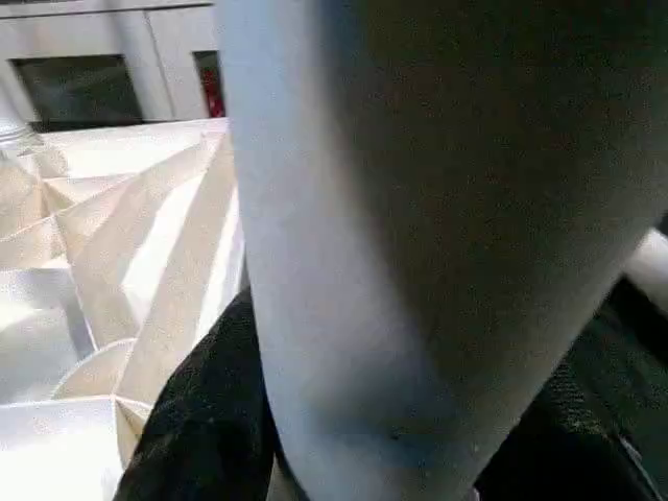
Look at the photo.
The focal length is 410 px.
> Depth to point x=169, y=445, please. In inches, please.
2.5 in.
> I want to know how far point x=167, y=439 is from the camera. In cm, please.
Roughly 6.5 cm from the viewpoint.
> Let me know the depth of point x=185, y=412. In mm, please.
I'd estimate 68 mm.
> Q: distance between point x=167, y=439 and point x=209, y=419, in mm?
Estimated: 7 mm.
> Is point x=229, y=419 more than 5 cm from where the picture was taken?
Yes
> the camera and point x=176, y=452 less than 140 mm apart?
Yes
